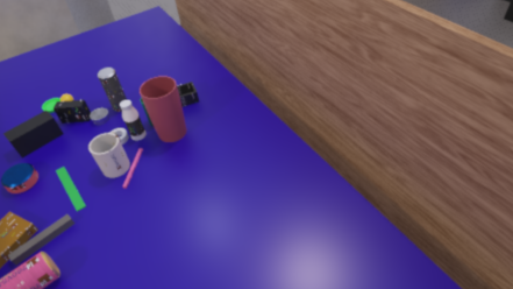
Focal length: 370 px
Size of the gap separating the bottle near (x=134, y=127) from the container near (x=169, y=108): 34 millimeters
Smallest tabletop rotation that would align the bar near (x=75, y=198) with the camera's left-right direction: 52°
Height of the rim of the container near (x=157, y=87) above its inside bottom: 158 millimeters
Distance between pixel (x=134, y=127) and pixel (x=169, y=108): 142 millimeters
